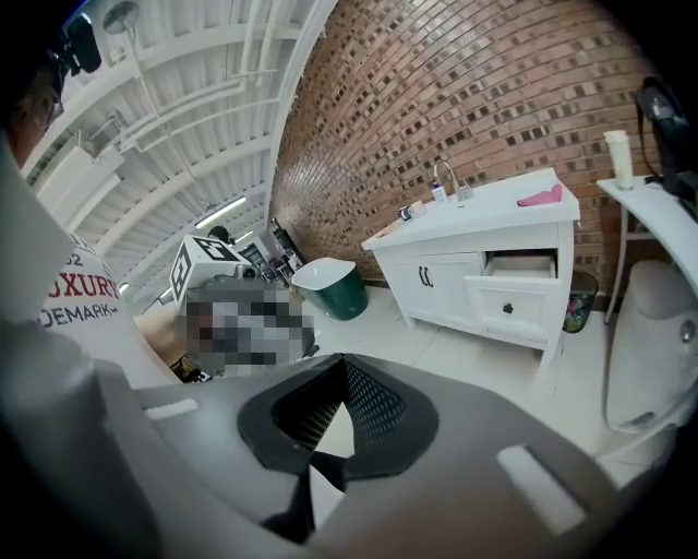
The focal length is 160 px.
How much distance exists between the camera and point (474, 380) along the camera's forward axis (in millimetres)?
668

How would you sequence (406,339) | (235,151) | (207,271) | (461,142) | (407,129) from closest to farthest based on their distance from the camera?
(207,271), (461,142), (407,129), (406,339), (235,151)

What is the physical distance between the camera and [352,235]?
217.3 centimetres

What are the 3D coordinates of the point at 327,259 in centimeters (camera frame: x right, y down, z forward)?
(-34.6, -26.1, 264.5)

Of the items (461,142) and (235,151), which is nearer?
(461,142)

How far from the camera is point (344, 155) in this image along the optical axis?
1447mm

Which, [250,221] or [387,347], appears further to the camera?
[250,221]

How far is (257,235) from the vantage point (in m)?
5.479

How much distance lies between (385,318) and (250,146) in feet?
12.259

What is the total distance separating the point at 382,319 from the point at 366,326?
0.180 metres

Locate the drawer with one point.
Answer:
[509,307]

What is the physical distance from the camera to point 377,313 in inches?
69.09

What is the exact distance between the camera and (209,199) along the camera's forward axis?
311.7 cm

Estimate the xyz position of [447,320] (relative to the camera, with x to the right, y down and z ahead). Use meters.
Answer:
(0.606, 0.277, 0.907)

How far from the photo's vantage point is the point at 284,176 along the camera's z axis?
9.198 feet

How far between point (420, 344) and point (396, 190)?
1234mm

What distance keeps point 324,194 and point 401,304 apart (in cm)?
178.5

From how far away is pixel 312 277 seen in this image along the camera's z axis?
2407mm
